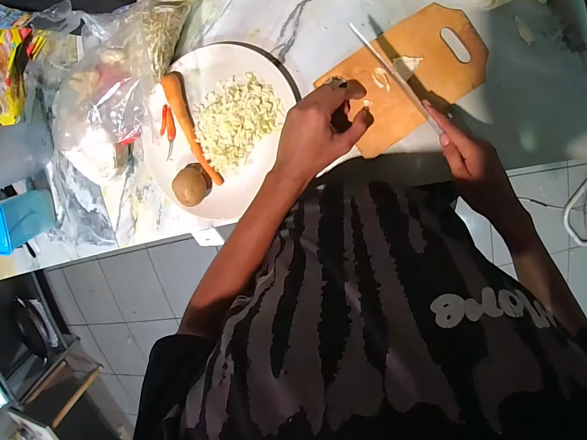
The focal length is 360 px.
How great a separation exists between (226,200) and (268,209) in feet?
0.411

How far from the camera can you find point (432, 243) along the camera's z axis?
0.931ft

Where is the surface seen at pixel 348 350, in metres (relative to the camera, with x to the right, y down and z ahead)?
(0.031, 0.081, 0.209)

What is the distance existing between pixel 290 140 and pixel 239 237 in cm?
13.5

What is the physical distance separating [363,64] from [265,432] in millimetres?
430

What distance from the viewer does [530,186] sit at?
127.8cm

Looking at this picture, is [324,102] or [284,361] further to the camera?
[324,102]

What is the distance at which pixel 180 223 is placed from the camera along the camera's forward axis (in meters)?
0.579

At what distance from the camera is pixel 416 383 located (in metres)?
0.174

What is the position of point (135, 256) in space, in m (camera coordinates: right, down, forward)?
(-0.898, 0.195, 1.847)

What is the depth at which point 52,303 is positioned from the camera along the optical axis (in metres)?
2.054

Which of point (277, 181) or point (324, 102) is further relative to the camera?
point (277, 181)

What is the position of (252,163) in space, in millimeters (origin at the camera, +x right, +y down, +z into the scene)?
(-61, -81, 515)

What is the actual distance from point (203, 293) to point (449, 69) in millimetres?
433

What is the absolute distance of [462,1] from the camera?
387 mm

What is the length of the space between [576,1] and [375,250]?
0.512m

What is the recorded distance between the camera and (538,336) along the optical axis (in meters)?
0.179

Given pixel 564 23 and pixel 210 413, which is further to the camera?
pixel 564 23

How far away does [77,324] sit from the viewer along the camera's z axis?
6.713 feet

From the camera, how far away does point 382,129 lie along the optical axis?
460 millimetres

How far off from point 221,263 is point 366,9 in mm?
391
